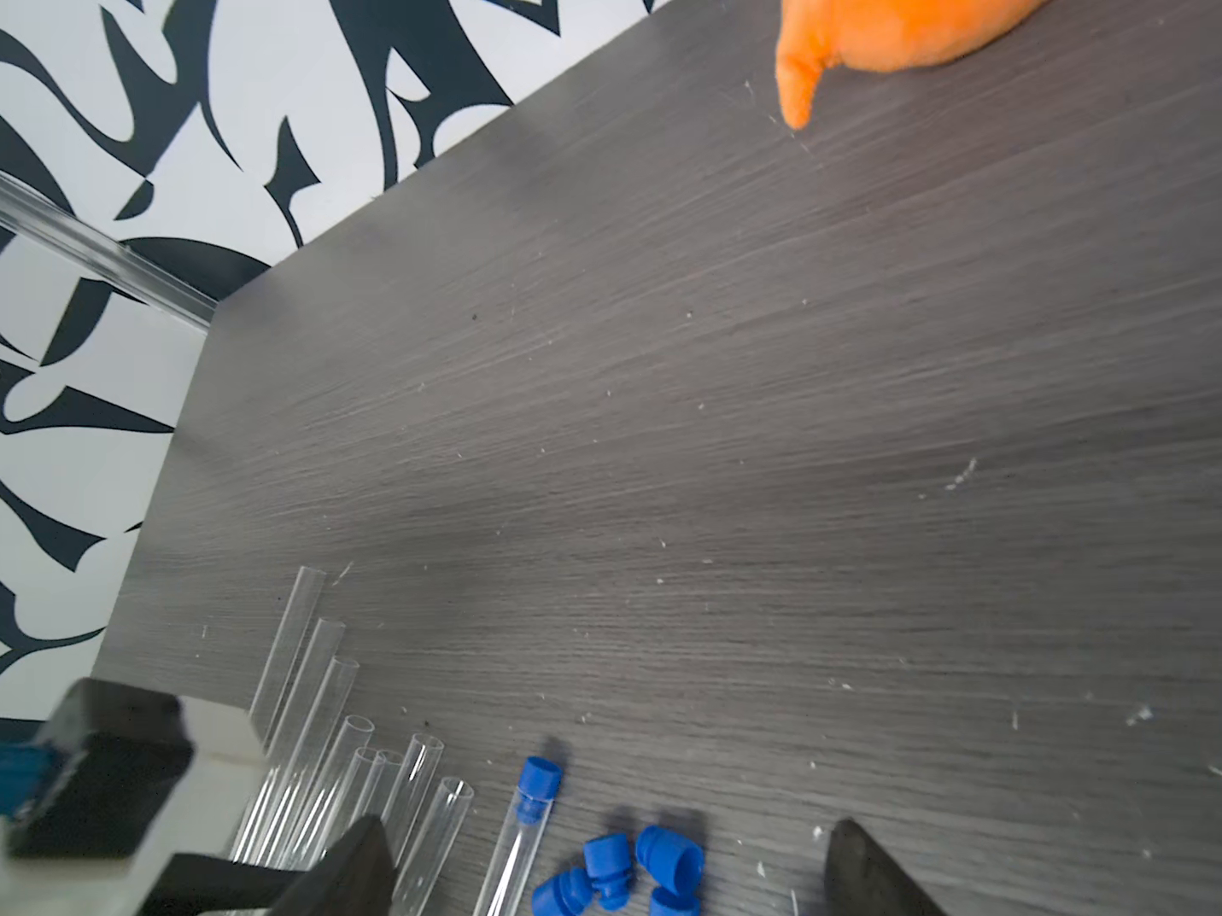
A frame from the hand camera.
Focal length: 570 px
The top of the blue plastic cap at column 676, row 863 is 1.5 centimeters above the table.
